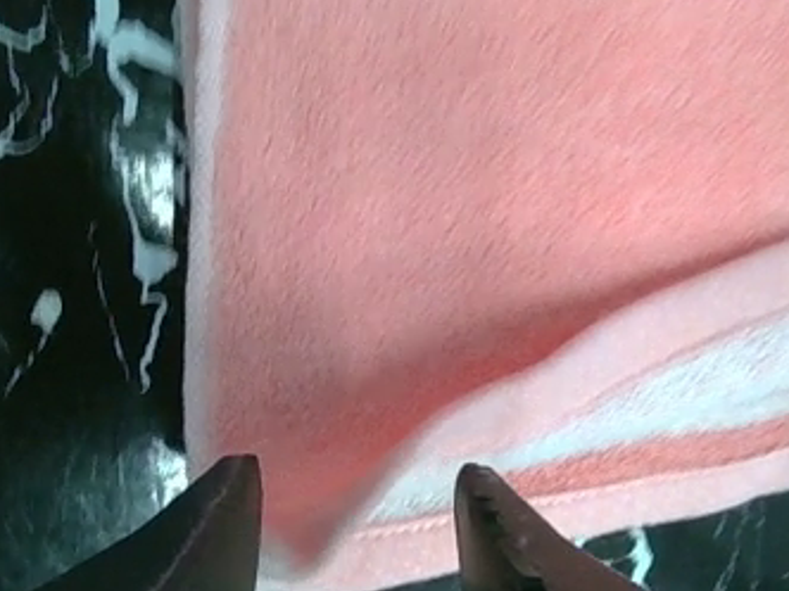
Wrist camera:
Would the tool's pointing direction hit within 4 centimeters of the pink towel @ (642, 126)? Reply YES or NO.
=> NO
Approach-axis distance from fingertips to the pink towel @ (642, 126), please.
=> Roughly 84 millimeters
